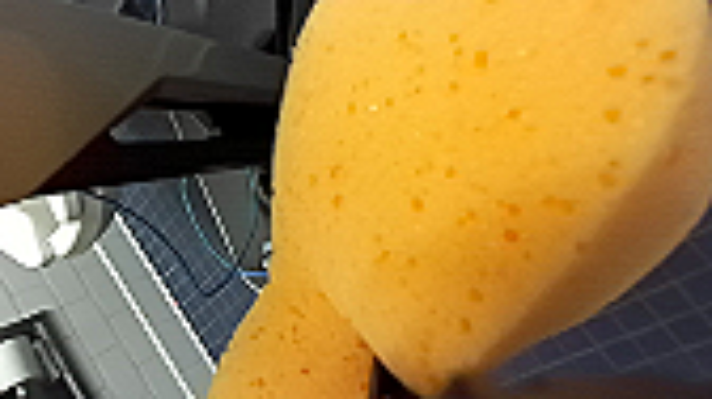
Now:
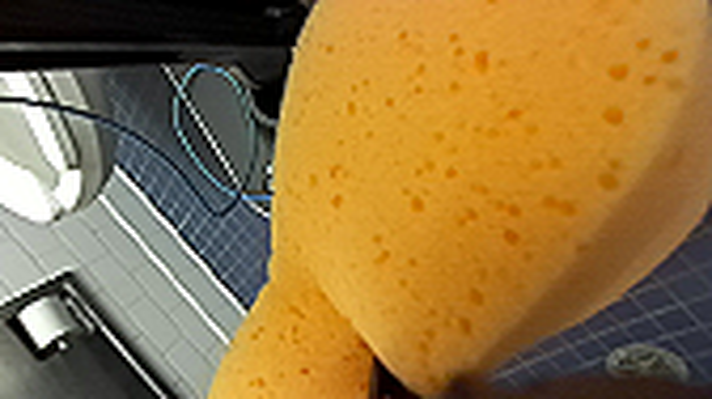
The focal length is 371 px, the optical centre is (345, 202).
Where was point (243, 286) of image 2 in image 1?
[220, 344]
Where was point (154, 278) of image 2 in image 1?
[130, 326]
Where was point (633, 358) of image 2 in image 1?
out of view
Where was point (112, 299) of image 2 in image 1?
[82, 345]
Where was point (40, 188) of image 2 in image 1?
[35, 233]
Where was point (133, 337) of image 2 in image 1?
[96, 388]
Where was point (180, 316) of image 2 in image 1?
[150, 370]
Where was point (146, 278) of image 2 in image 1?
[121, 325]
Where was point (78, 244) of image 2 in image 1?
[59, 283]
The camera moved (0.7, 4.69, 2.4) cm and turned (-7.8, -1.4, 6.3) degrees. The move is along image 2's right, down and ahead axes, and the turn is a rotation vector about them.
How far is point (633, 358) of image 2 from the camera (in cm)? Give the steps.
Same point in image 1: out of view, so can't triangulate
Estimated depth ~ 63.4 cm
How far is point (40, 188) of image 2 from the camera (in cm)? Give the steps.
Same point in image 1: (35, 233)
Lens distortion: small
Without the rotation = (35, 233) rotated by (7.8, 1.4, -6.3) degrees = (55, 215)
Parallax in y = 215 - 188 = 27 px
Pixels from centre = 215 - 202 = 13 px
Depth = (focal length * move down - pixels from centre * move ahead) / parallax = (371 * 4.69 - 13 * 2.4) / 27 = (1739.99 - 31.2) / 27 = 1708.79 / 27 = 63.3 cm
